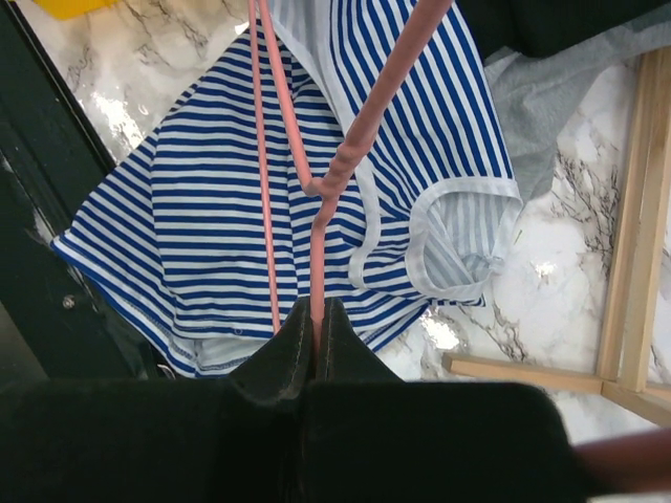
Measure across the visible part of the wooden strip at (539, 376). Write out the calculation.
Physical span: about 12.8 cm
Opposite edges: (444, 362), (601, 385)
Span in pixels = sqrt((601 - 444)^2 + (385 - 362)^2) = 159 px
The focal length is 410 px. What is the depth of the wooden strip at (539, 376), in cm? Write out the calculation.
Depth = focal length * physical span / span in pixels = 410 * 12.8 / 159 = 33.0 cm
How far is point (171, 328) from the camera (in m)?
0.32
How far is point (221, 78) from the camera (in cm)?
30.5
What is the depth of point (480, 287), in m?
0.30
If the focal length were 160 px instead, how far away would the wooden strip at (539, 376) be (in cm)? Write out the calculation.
Depth = focal length * physical span / span in pixels = 160 * 12.8 / 159 = 12.9 cm
